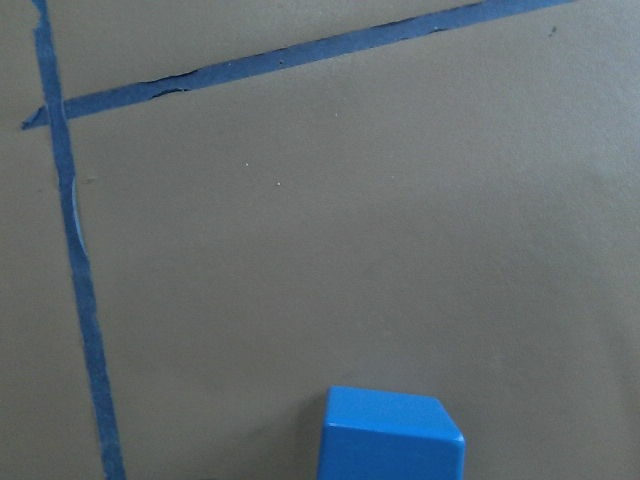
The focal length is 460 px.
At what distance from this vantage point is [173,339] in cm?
21.8

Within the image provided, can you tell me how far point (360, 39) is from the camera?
22.3 cm

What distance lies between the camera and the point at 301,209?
0.219 m

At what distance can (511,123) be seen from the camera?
0.216 meters

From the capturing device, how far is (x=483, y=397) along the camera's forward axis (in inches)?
8.22

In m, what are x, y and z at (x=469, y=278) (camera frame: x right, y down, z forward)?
(0.068, 0.018, 0.213)

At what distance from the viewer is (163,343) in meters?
0.218

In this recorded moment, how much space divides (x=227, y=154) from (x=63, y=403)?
14.1 cm

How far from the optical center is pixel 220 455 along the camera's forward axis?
0.699 ft

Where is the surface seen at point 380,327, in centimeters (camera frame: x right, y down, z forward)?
(2.7, 4.1, 21.3)

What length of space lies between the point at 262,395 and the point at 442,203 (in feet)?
0.400

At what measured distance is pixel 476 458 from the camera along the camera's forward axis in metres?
0.207

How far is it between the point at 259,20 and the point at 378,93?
0.226 feet

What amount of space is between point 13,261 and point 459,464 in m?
0.218

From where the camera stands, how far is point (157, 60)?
227 mm

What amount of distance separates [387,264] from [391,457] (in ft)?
0.276

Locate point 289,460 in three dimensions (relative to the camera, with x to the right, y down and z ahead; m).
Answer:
(-0.015, 0.102, 0.211)
